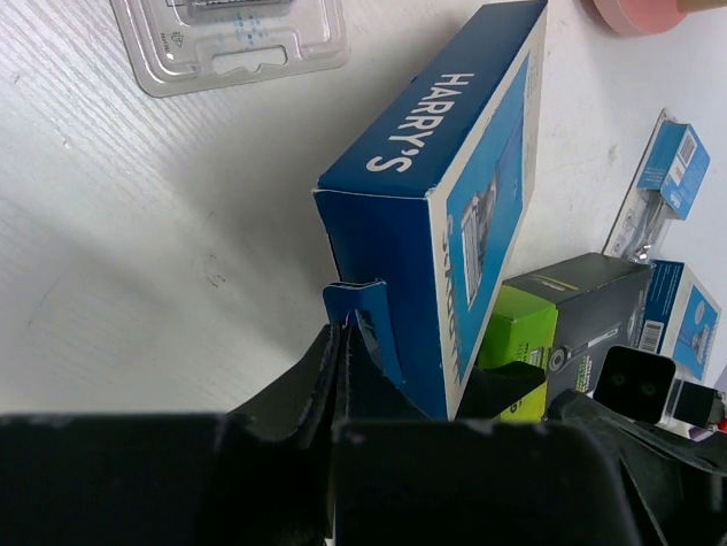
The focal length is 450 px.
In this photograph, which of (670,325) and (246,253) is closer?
(246,253)

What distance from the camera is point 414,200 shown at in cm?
11.8

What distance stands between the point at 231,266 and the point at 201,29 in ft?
0.345

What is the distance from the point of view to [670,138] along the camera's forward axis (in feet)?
1.406

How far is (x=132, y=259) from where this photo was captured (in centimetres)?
19.8

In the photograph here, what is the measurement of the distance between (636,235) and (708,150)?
0.509ft

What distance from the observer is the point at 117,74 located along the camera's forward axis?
0.580 feet

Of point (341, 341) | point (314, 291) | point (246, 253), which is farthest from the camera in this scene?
point (314, 291)

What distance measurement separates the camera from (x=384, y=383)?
0.093m

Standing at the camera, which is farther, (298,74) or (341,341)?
(298,74)

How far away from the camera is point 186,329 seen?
220 mm

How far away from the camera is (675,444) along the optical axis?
0.197 meters

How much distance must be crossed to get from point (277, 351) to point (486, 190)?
147 mm

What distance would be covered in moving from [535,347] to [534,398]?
39 millimetres

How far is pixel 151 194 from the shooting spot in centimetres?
19.5

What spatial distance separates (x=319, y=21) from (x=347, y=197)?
0.446 ft

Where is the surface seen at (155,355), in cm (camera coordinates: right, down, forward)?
(-10.0, 4.0, 21.4)

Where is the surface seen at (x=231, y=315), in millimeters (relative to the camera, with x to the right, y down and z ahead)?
(-68, 22, 232)

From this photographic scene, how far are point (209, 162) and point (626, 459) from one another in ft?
0.675

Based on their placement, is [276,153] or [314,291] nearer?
[276,153]

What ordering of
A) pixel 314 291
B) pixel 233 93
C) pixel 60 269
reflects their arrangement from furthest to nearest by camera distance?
pixel 314 291 → pixel 233 93 → pixel 60 269

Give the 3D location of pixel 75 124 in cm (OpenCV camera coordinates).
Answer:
(-11.2, -5.7, 17.3)

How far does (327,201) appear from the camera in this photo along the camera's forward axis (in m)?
0.129
